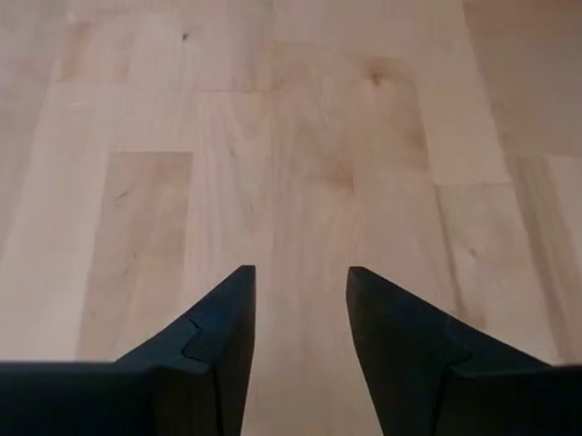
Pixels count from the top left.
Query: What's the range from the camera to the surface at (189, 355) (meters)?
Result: about 0.060 meters
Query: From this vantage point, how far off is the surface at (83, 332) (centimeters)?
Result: about 18.0 centimeters
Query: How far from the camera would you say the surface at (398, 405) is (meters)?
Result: about 0.076 meters
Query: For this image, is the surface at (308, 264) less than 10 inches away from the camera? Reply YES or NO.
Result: YES
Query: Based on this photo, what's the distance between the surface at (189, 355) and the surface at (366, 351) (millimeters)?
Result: about 47 millimeters
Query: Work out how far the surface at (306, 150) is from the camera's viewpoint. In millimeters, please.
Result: about 234 millimeters
